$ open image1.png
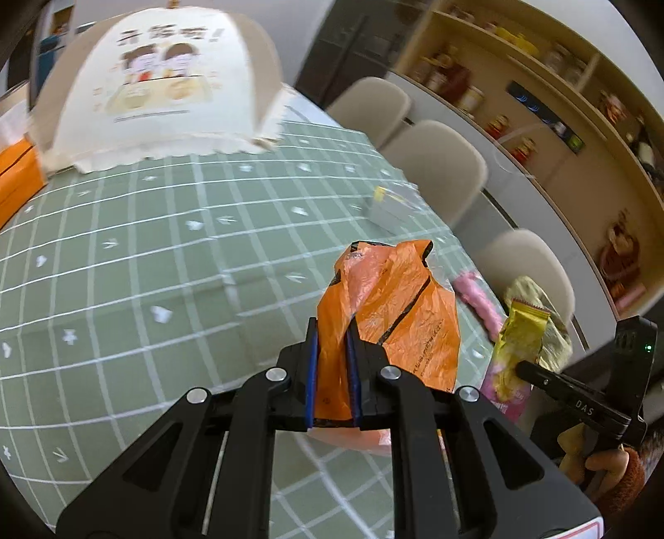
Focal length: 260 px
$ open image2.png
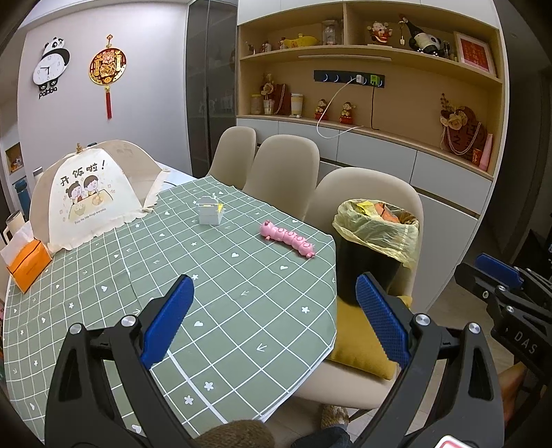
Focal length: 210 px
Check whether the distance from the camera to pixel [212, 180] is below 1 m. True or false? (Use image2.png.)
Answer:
true
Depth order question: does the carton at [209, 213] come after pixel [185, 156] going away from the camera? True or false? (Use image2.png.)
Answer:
false
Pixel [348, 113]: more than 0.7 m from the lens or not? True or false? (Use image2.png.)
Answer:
true
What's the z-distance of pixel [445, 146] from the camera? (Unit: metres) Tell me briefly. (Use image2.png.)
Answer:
Somewhere near 0.846 m.
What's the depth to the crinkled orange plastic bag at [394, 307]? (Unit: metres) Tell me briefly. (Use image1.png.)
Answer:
The depth is 0.123 m.
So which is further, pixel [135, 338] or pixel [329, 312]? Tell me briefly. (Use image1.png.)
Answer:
Pixel [135, 338] sits farther back.
